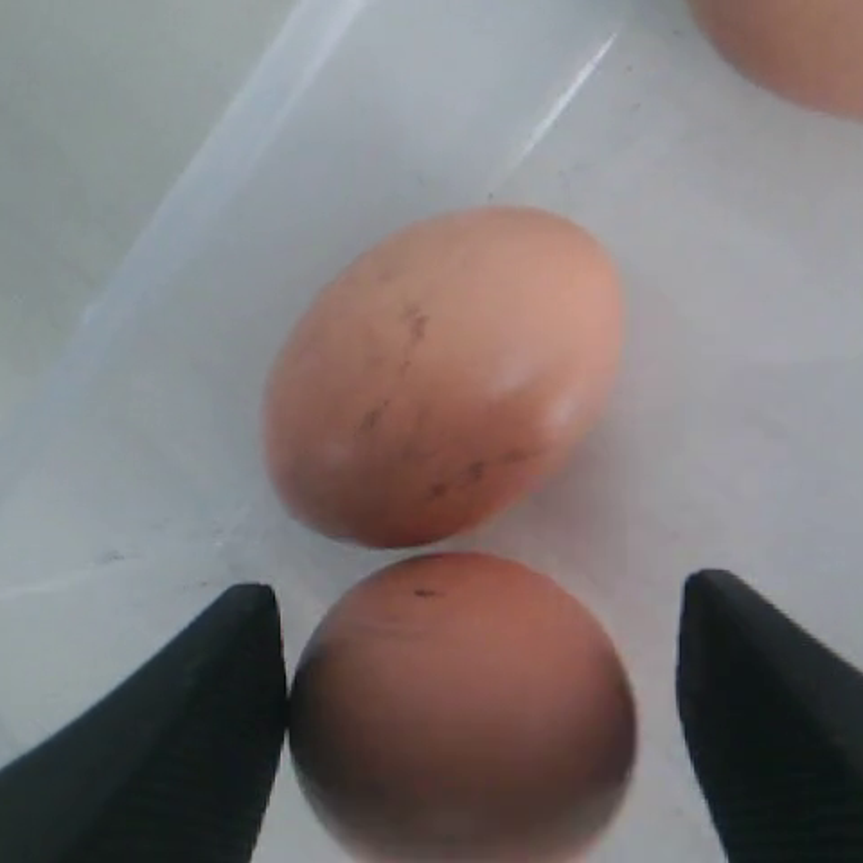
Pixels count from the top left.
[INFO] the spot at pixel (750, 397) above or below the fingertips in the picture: above
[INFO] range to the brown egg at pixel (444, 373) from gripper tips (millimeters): 38
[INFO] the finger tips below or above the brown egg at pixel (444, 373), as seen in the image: below
